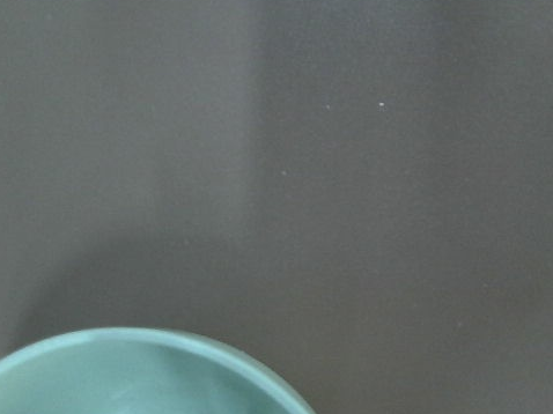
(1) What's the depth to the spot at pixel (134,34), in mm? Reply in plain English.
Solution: The estimated depth of the spot at pixel (134,34) from the camera is 202 millimeters.
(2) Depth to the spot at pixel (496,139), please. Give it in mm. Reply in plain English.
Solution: The spot at pixel (496,139) has a depth from the camera of 184 millimeters.
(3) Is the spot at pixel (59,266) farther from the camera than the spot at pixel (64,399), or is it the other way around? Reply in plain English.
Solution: Looking at the spot at pixel (59,266) and the spot at pixel (64,399), the one further back is the spot at pixel (59,266).
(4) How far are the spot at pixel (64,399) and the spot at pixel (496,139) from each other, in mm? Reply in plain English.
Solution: The segment joining the spot at pixel (64,399) and the spot at pixel (496,139) has a length of 168 millimeters.
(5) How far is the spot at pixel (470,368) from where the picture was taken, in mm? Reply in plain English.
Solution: From the lens, the spot at pixel (470,368) is about 184 millimeters away.
